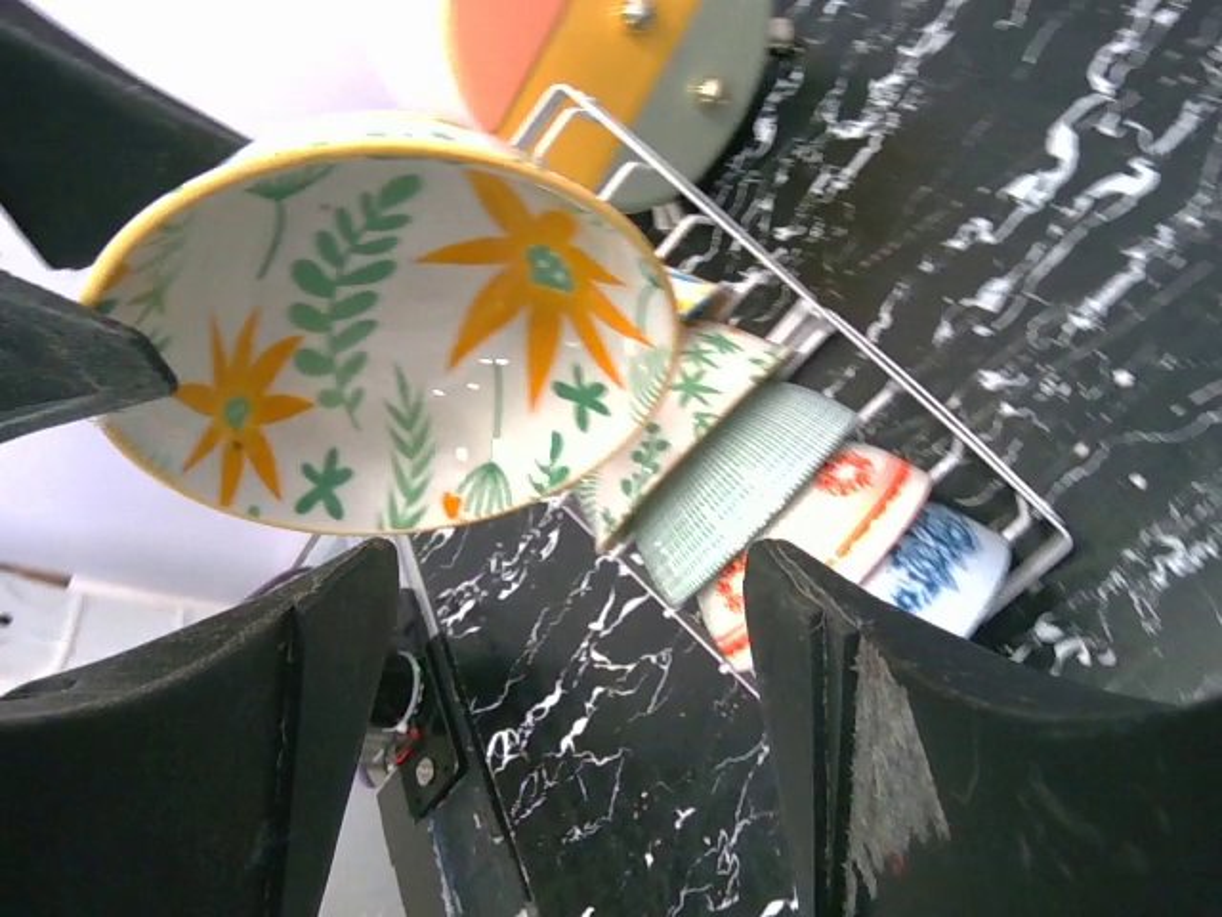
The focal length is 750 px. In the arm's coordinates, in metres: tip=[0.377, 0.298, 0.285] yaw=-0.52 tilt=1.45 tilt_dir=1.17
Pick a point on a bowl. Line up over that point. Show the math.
Bowl: at (770, 447)
Spot straight below the gripper: (1018, 726)
Offset right in the image ≈ -0.017 m
Offset up in the image ≈ 0.080 m
Image right, in the arm's axes = (cos(yaw), sin(yaw)) = (cos(-0.52), sin(-0.52)) = (0.868, -0.497)
Image up, in the arm's axes = (-sin(yaw), cos(yaw)) = (0.497, 0.868)
Move = offset right × image right + offset up × image up = -0.017 × (0.868, -0.497) + 0.080 × (0.497, 0.868) = (0.025, 0.078) m
Target = tip + move = (0.377, 0.298) + (0.025, 0.078) = (0.402, 0.376) m
Length of the move = √(0.025² + 0.078²) = 0.082 m
Lined up before moving (within 0.02 m)? 0.082 ≥ 0.02, so no
